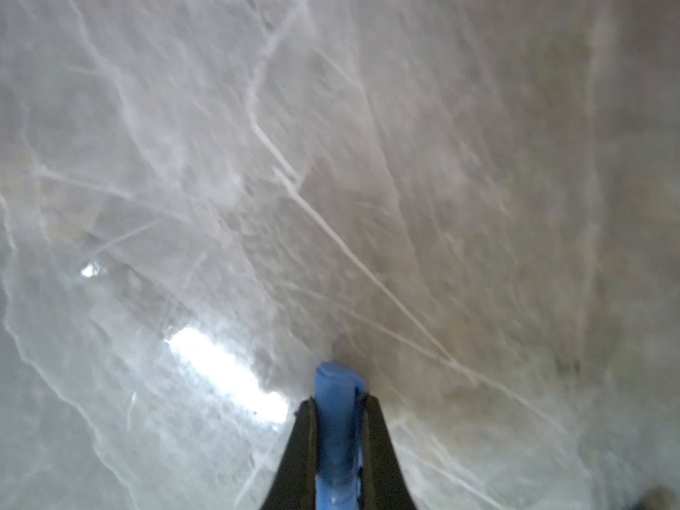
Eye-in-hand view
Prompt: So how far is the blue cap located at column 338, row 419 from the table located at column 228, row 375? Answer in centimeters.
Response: 4.1 centimeters

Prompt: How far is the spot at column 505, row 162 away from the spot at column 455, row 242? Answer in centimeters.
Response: 2.7 centimeters

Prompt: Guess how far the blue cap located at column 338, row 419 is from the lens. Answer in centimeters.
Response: 9.1 centimeters

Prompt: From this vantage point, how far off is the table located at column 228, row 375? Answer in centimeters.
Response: 9.9 centimeters

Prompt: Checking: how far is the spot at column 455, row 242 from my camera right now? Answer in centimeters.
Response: 9.5 centimeters

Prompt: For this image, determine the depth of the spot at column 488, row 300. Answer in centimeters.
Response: 9.9 centimeters

